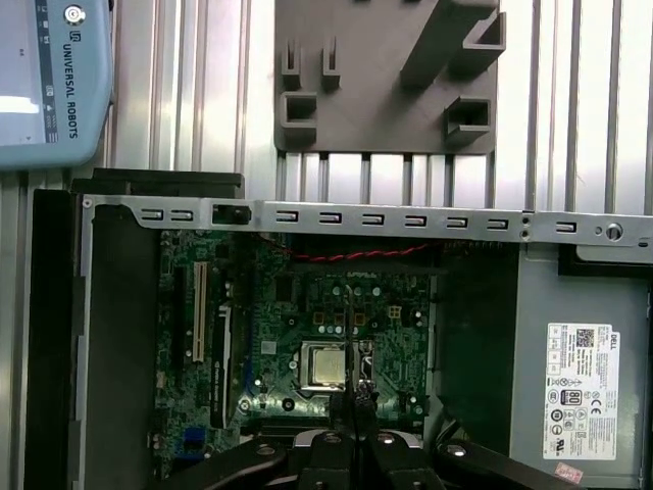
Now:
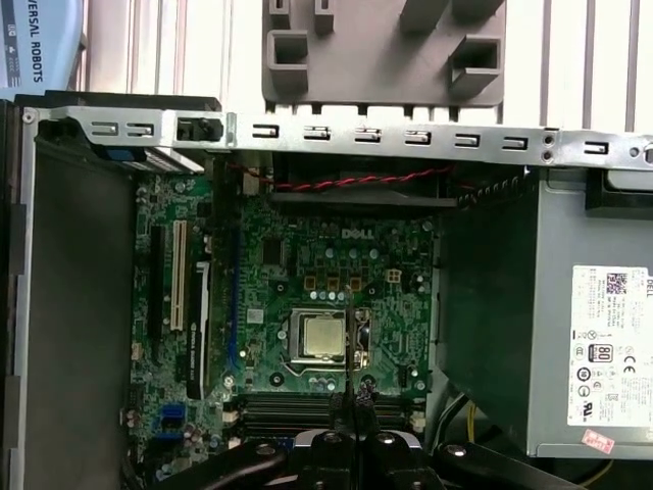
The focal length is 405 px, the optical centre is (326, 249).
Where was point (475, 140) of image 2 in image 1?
[464, 222]
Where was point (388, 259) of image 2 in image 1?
[389, 296]
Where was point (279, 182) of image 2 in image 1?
[297, 253]
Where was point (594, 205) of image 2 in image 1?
[565, 273]
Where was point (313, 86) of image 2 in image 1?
[321, 137]
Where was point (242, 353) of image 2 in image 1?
[257, 382]
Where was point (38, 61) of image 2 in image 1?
[73, 119]
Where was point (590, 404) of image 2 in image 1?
[562, 441]
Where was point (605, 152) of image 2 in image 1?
[574, 230]
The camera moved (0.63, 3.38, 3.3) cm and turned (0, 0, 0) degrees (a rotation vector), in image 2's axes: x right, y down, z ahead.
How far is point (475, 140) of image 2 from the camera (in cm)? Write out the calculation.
Match in image 1: (464, 222)
Lens distortion: small
With the camera's turn undone = (464, 222) rotated by (0, 0, 0) degrees = (464, 222)
Shift in y = 222 - 140 = 82 px
Pixels from centre = 222 - 249 = -27 px
Depth = (focal length · move down - pixels from centre · move ahead) / shift = (405 · 3.38 - (-27) · 3.3) / 82 = (1368.9 - (-89.1)) / 82 = 1458 / 82 = 17.8 cm
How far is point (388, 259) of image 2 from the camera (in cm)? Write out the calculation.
Match in image 1: (389, 296)
Lens distortion: small
With the camera's turn undone = (389, 296) rotated by (0, 0, 0) degrees = (389, 296)
Shift in y = 296 - 259 = 37 px
Pixels from centre = 296 - 249 = 47 px
Depth = (focal length · move down - pixels from centre · move ahead) / shift = (405 · 3.38 - 47 · 3.3) / 37 = (1368.9 - 155.1) / 37 = 1213.8 / 37 = 32.8 cm
